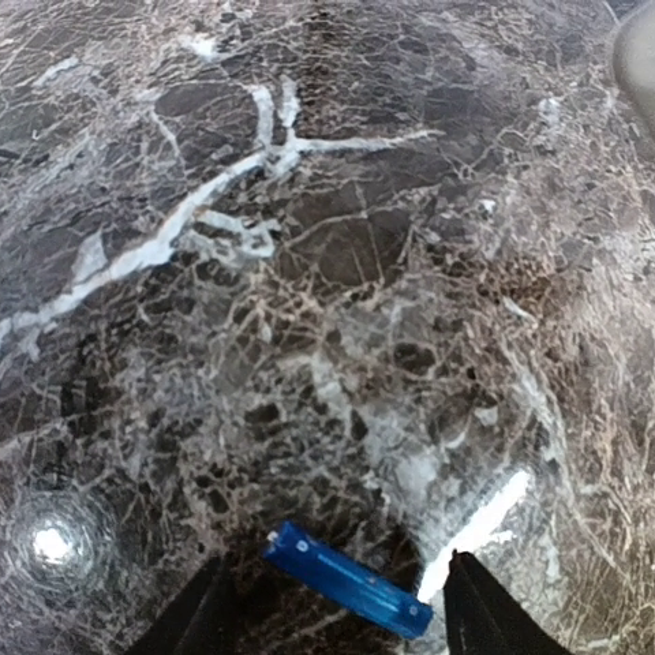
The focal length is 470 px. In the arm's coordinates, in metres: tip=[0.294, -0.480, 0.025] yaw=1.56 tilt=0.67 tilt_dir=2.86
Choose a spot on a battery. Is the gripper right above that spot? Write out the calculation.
Battery: at (347, 583)
Going straight down, the gripper lands at: (341, 576)
Offset right in the picture ≈ 0.002 m
Offset up in the picture ≈ -0.002 m
Picture right, in the arm's axes = (cos(yaw), sin(yaw)) = (cos(1.56), sin(1.56)) = (0.011, 1.000)
Picture up, in the arm's axes = (-sin(yaw), cos(yaw)) = (-1.000, 0.011)
Move = offset right * picture right + offset up * picture up = 0.002 * (0.011, 1.000) + (-0.002) * (-1.000, 0.011) = (0.002, 0.002) m
Goal = tip + move = (0.294, -0.480) + (0.002, 0.002) = (0.296, -0.478) m
Distance to move = sqrt(0.002^2 + 0.002^2) = 0.003 m
Lined up (within 0.02 m)? 0.003 < 0.02, so yes
